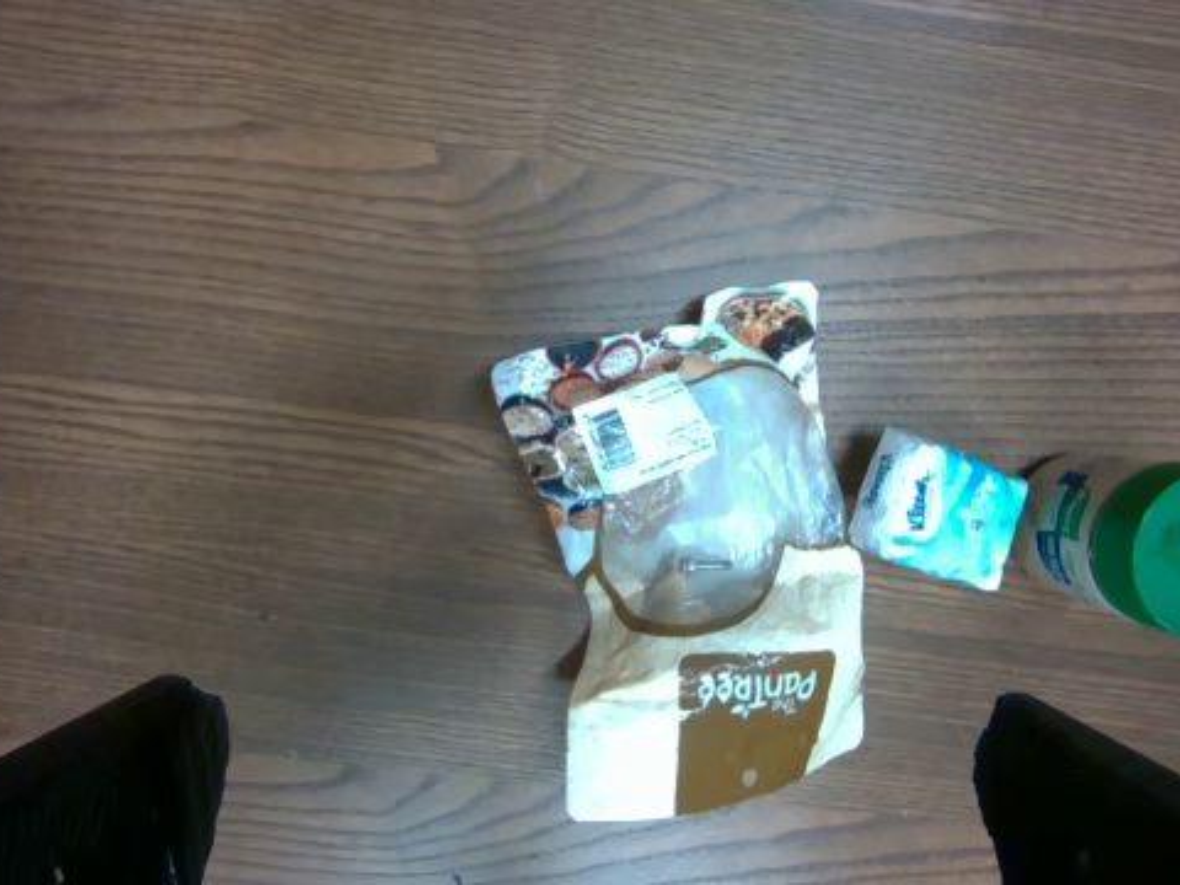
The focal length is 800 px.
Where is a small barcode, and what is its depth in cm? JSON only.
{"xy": [618, 456], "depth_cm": 31.5}
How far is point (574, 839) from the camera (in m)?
0.376
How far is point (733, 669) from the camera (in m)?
0.326
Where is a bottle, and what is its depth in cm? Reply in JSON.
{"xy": [1164, 539], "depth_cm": 29.3}
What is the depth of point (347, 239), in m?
0.355
